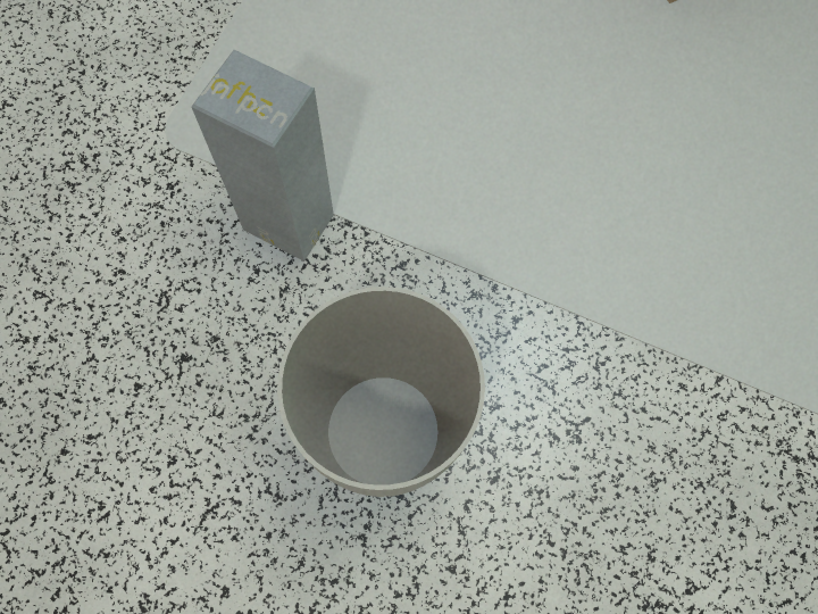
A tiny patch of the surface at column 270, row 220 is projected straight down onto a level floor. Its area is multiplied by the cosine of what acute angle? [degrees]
Roughly 90°.

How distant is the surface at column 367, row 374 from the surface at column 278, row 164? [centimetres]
Roughly 9.2 cm.

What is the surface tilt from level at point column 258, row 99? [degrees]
Roughly 0°.

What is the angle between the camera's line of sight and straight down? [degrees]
Roughly 19°.

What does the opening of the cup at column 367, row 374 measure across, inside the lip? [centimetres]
Roughly 5.7 cm.

